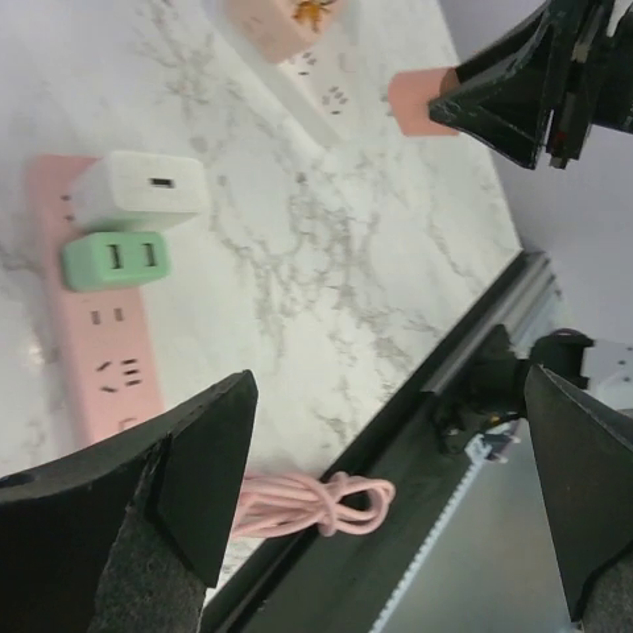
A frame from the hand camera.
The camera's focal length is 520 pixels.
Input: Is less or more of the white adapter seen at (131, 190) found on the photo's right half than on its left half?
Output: Less.
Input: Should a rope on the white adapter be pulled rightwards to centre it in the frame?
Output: Yes.
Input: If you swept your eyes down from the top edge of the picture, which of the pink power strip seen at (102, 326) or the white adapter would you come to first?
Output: The white adapter.
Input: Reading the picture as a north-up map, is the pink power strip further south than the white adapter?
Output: Yes.
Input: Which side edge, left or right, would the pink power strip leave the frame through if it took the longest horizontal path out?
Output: Right.
